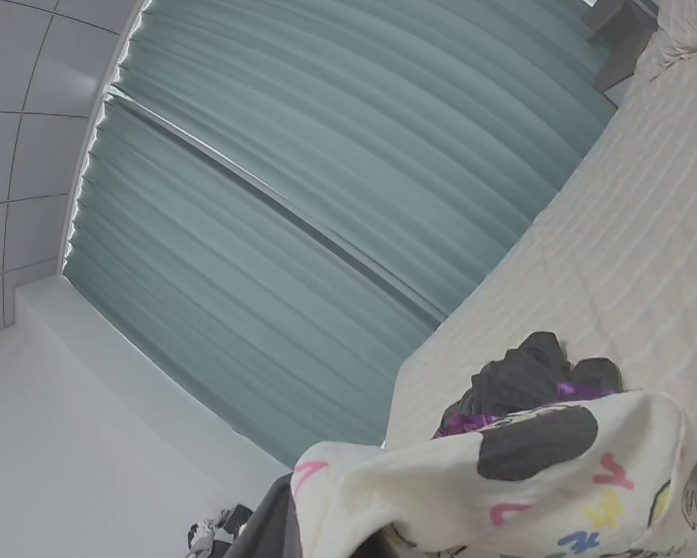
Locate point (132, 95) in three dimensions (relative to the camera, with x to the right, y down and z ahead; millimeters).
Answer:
(-1322, -1212, 1655)

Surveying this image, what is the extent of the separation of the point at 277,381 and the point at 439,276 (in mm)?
1167

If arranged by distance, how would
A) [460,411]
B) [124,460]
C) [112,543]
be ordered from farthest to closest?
[124,460]
[112,543]
[460,411]

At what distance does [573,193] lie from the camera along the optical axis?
100.3cm

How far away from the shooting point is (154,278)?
195.4 centimetres

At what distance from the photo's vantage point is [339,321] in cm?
176.7

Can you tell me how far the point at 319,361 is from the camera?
185.6 cm

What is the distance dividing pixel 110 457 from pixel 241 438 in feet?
3.13

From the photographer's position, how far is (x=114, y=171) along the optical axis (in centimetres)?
181.5

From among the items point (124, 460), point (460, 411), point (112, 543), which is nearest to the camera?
point (460, 411)

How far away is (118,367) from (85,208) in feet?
4.06

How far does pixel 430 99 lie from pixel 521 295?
39.11 inches

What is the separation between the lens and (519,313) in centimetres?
86.7

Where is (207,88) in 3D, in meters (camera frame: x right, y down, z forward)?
(-0.747, -1.079, 1.567)

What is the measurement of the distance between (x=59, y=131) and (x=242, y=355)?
1.95 meters

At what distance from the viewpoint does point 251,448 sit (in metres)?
2.09

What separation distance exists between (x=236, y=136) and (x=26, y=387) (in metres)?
2.29

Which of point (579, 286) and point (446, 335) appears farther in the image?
point (446, 335)

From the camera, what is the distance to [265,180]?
5.369ft

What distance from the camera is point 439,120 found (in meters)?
1.42

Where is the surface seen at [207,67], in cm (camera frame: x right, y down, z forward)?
(-74.5, -120.2, 154.1)

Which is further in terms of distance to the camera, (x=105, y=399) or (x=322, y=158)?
(x=105, y=399)

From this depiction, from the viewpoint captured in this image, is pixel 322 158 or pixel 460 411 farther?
pixel 322 158
